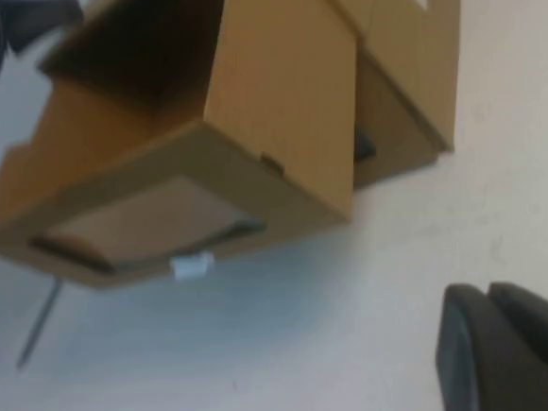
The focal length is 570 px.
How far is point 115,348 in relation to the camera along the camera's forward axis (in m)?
0.649

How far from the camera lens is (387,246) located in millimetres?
483

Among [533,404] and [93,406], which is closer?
[533,404]

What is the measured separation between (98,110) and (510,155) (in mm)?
391

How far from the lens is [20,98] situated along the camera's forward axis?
1092 mm

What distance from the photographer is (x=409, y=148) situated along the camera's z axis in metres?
0.501

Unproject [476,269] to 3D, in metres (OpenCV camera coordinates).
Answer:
(0.144, 0.046, 0.412)

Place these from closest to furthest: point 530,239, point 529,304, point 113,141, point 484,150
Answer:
point 529,304
point 530,239
point 484,150
point 113,141

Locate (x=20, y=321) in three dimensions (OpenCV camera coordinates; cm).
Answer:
(-39.0, 17.9, 87.3)

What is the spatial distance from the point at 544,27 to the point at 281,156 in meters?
0.357

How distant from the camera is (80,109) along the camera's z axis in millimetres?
569

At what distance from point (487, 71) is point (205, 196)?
0.337 m

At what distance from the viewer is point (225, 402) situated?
0.481 metres

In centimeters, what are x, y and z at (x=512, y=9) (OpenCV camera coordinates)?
(24.1, -19.8, 59.2)

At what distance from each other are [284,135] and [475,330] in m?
0.249

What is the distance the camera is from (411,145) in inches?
19.59

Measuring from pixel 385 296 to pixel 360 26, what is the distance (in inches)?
8.10

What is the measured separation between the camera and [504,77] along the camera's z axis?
53.5 cm

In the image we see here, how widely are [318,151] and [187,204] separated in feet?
0.304

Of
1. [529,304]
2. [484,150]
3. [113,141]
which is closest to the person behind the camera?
[529,304]

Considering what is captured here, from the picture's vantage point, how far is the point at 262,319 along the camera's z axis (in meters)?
0.522

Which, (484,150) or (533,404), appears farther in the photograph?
(484,150)

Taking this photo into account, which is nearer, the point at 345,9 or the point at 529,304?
the point at 529,304
